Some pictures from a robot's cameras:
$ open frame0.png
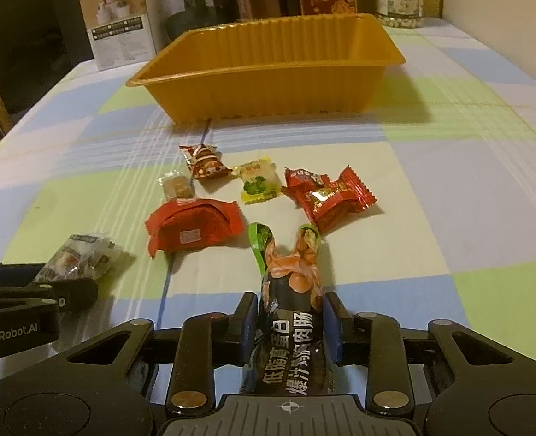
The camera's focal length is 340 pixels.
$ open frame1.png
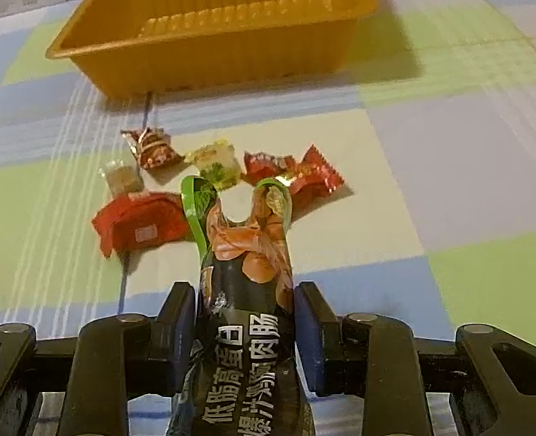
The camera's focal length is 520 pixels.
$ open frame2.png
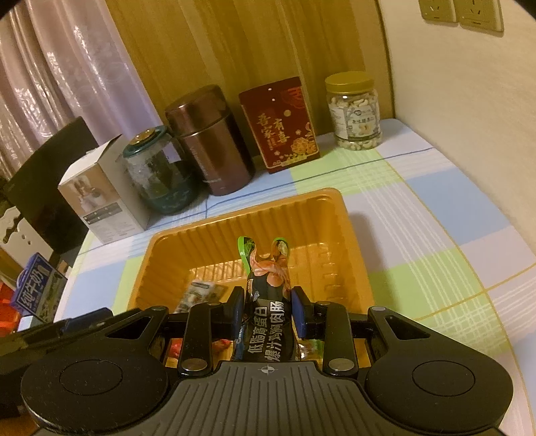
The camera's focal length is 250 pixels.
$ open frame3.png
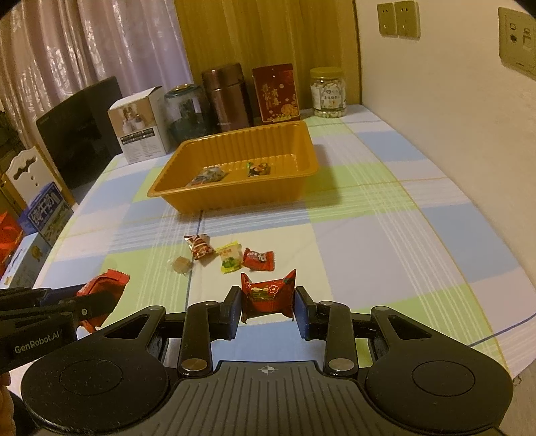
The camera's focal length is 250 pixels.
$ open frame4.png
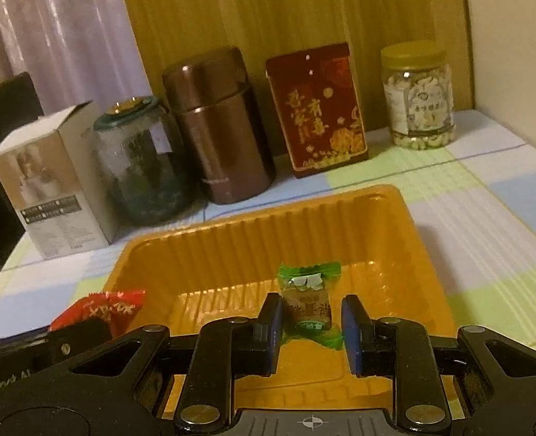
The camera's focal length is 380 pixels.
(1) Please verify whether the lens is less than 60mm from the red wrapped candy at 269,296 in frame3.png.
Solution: No.
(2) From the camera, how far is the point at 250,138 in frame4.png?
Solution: Looks like 489mm.
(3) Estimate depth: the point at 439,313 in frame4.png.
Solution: 205mm, roughly.
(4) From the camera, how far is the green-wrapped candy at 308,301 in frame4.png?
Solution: It's roughly 134mm from the lens.
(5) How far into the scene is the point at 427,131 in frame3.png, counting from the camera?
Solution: It's about 415mm away.
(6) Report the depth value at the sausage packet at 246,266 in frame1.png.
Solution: The sausage packet at 246,266 in frame1.png sits about 138mm away.
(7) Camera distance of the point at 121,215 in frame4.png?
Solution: Roughly 550mm from the viewpoint.
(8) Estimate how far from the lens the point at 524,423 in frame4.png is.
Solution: Close to 46mm.
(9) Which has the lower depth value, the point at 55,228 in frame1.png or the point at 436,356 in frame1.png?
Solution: Looks like the point at 436,356 in frame1.png.
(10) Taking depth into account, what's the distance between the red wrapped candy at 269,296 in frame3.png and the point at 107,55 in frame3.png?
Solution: Straight line: 1804mm.
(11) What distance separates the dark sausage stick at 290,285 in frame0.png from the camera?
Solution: Somewhere near 135mm.
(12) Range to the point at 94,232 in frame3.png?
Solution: 430mm from the camera.
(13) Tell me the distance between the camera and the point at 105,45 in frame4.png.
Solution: Depth: 1247mm.
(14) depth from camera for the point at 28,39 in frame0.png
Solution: Estimated at 670mm.
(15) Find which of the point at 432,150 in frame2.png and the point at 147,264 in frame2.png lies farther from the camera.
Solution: The point at 432,150 in frame2.png is the more distant one.
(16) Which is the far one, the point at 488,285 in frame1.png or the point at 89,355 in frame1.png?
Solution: That would be the point at 488,285 in frame1.png.
